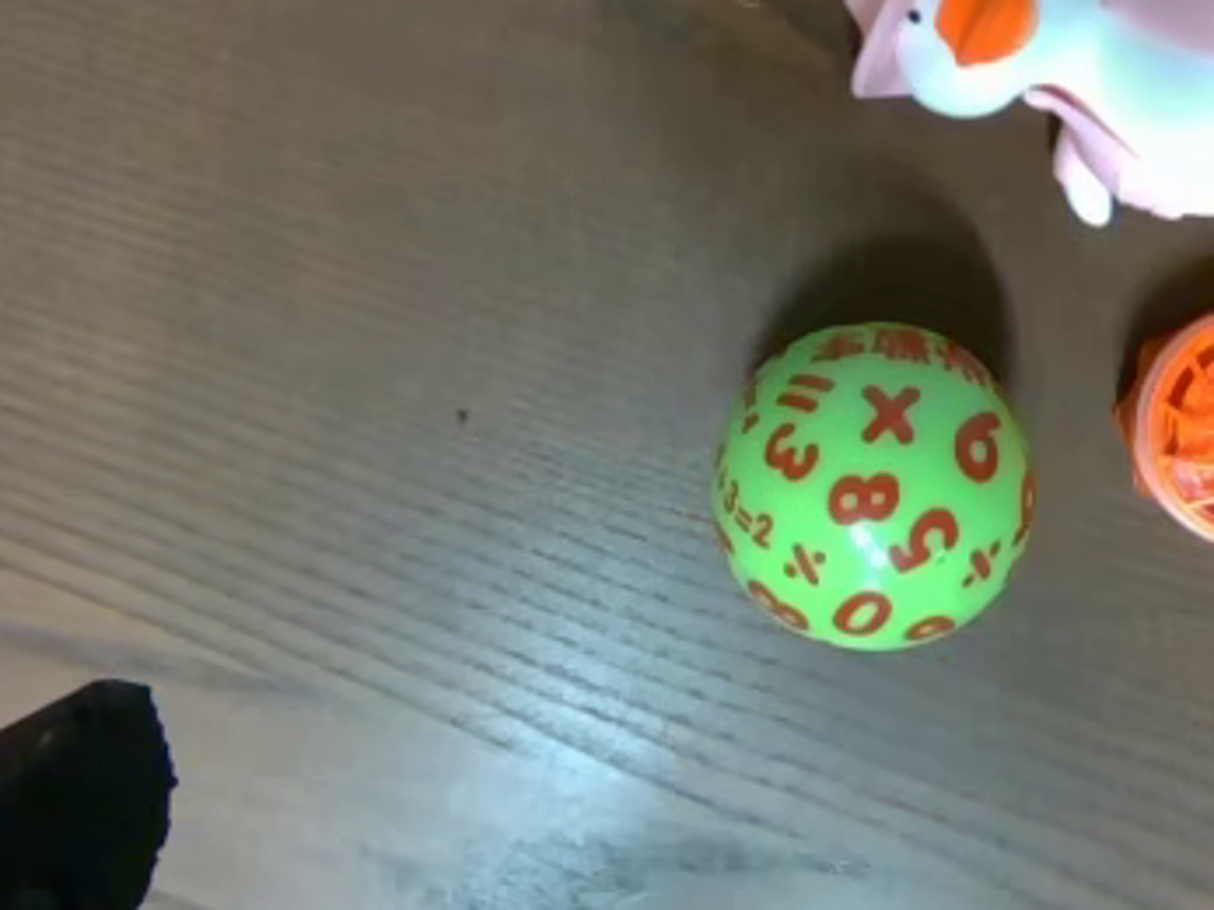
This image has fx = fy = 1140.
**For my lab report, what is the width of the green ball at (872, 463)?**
approximately 0.060 m

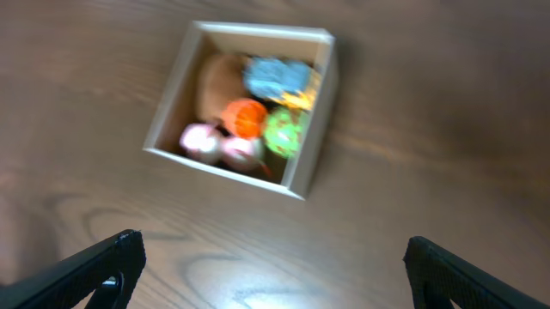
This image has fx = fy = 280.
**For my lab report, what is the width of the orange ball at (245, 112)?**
approximately 0.052 m

